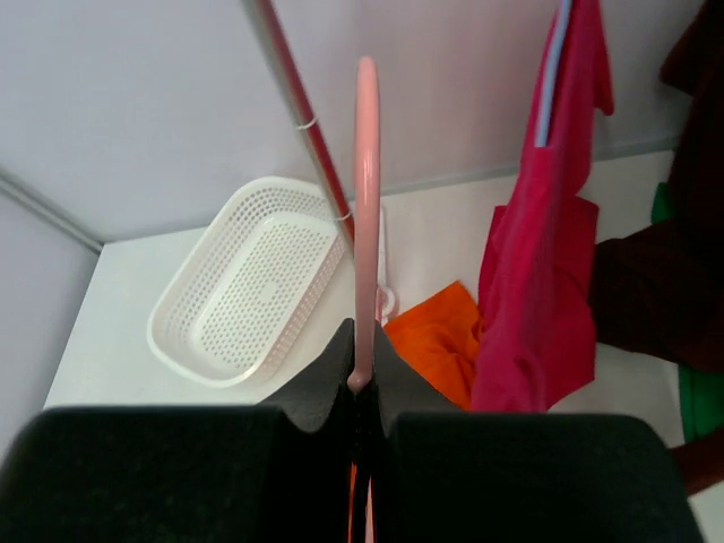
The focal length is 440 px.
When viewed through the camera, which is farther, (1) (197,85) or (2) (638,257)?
(1) (197,85)

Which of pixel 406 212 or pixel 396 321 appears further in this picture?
pixel 406 212

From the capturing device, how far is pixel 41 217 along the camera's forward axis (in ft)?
2.805

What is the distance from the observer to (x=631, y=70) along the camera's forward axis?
59.5cm

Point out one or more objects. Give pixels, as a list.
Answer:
- bare pink hanger (365, 204)

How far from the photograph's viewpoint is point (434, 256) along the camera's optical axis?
70.5 centimetres

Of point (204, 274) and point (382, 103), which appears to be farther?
point (204, 274)

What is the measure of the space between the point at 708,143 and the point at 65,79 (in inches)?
31.95

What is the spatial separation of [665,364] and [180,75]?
2.425ft

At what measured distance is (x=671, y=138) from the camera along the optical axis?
680 mm

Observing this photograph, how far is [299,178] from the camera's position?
782mm

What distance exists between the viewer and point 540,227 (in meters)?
0.246

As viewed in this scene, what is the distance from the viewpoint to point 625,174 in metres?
0.676

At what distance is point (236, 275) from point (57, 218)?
0.407 m

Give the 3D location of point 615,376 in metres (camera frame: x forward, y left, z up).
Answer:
(0.549, -0.312, -0.127)

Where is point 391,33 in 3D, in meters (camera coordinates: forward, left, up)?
(0.552, -0.031, 0.303)

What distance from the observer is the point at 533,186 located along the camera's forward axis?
247 millimetres

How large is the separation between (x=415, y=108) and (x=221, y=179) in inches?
14.42
